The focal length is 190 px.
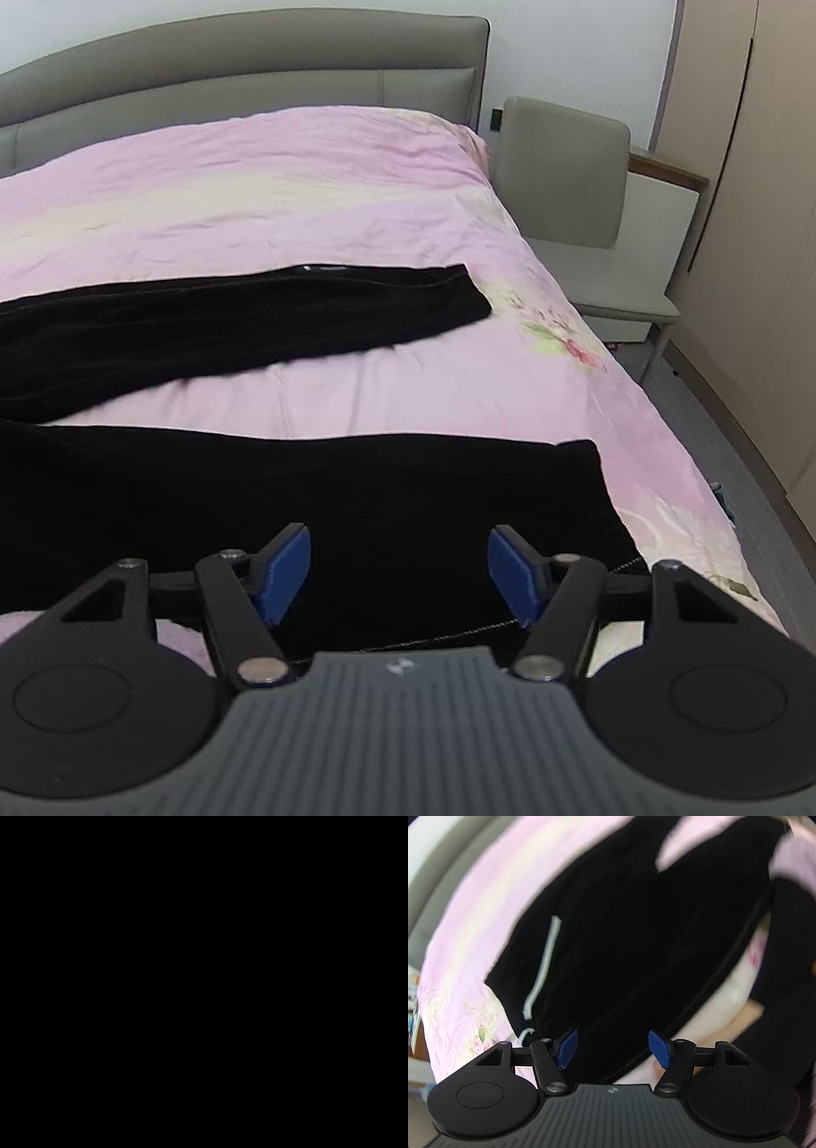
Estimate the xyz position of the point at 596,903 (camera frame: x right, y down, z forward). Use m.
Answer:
(-0.033, -0.154, 0.322)

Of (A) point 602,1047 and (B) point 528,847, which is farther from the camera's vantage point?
(B) point 528,847

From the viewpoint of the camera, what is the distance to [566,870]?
0.399 meters

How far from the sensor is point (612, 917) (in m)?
0.307

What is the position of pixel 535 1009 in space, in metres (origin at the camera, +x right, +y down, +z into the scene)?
(-0.140, 0.040, 0.314)

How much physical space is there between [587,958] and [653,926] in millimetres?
117

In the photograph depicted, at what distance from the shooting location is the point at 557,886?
0.397 metres

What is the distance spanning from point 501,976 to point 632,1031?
32.9 centimetres

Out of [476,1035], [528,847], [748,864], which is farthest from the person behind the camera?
[528,847]

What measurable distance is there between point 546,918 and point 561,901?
0.166 feet

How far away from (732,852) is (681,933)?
0.261 metres

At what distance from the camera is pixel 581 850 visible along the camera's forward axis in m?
0.406

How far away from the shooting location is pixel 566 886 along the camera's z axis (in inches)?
15.09

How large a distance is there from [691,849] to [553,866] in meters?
0.367

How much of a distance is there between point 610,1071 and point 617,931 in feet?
0.709

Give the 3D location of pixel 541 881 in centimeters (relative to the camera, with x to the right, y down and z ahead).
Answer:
(-20.0, -28.7, 42.9)

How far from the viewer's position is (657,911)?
0.289 m

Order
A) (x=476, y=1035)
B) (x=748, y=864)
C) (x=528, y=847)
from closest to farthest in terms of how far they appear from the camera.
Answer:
(x=748, y=864) < (x=476, y=1035) < (x=528, y=847)

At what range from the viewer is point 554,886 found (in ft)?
1.313

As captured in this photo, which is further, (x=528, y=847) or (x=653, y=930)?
(x=528, y=847)

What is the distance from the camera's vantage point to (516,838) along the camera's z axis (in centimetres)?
60.2

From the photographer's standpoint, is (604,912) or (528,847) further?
(528,847)

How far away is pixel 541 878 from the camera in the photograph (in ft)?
1.422
